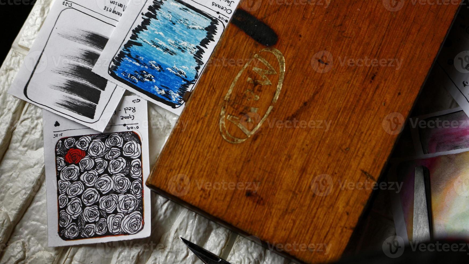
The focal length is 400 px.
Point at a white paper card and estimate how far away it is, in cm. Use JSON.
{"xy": [97, 177], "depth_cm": 24.5}
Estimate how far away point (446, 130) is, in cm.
24.2
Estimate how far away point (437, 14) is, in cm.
20.3
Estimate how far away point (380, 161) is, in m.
0.203
